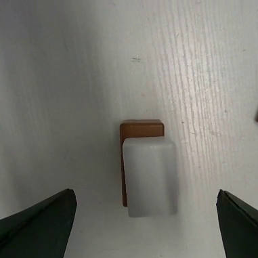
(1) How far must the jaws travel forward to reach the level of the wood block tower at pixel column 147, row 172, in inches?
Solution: roughly 0.5 inches
